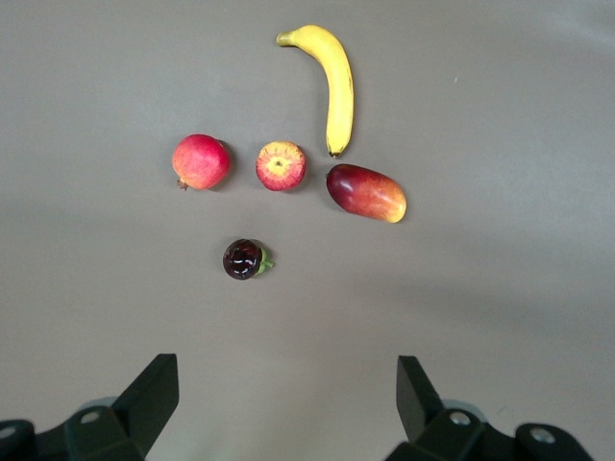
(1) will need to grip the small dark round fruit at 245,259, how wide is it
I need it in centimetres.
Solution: about 7.0 centimetres
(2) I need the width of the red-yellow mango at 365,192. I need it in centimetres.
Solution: about 6.5 centimetres
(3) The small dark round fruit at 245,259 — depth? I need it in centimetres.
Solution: about 55.4 centimetres
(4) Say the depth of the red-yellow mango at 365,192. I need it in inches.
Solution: about 20.3 inches
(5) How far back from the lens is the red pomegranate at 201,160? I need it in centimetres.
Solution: about 51.6 centimetres
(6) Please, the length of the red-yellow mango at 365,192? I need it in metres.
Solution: about 0.117 metres
